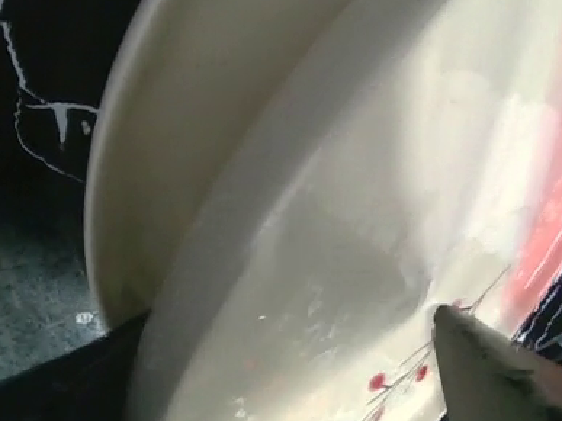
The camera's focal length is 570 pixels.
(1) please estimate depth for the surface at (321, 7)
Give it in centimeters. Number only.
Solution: 11.8
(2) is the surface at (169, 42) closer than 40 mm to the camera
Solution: no
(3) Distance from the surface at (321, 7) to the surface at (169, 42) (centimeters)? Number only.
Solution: 3.3
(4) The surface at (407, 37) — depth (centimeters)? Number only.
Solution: 9.7
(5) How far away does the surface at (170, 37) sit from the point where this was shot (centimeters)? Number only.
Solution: 10.7
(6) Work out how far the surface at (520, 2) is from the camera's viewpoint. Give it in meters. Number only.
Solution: 0.115
